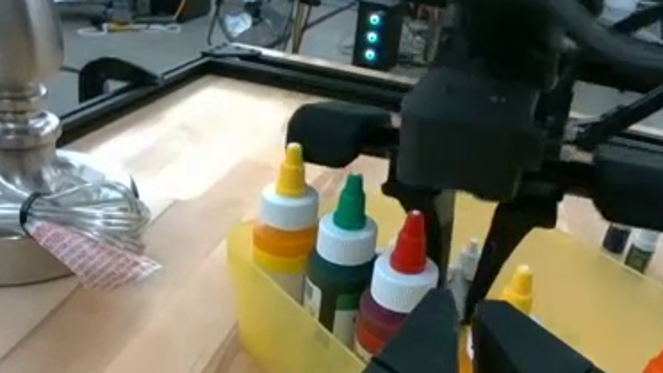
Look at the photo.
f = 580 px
Between the spot at 514,334 and the spot at 606,366, the more distant from the lens is the spot at 606,366.
Looking through the camera, the spot at 198,329 is about 393 mm away.
The range from the camera to the spot at 257,364 is 364 mm.
In the real scene, the spot at 257,364 and the spot at 606,366 are separated by 225 mm, point to point.
The Euclidean distance from the spot at 303,275 to the spot at 542,261 measures 166 mm.
The nearer to the camera, of the spot at 303,275 and the spot at 565,165, is the spot at 565,165.
The spot at 198,329 lies at a distance from the spot at 514,334 of about 340 mm.
The spot at 542,261 has a depth from the camera of 375 mm.
